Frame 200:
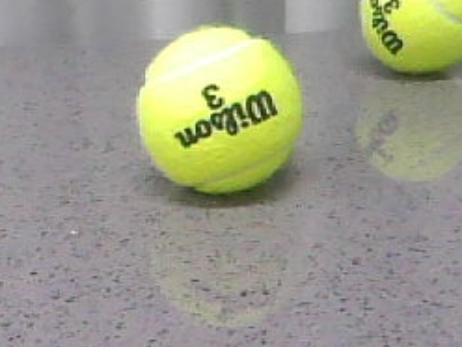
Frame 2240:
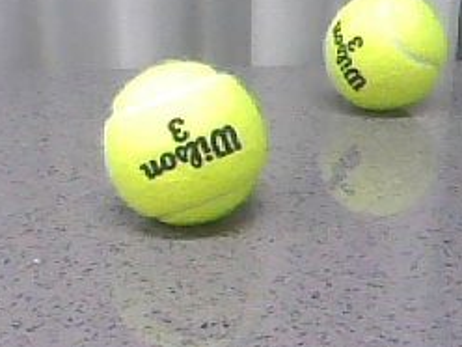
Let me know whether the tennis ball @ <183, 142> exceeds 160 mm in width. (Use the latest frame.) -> No.
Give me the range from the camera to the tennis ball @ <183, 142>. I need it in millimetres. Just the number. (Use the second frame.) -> 340
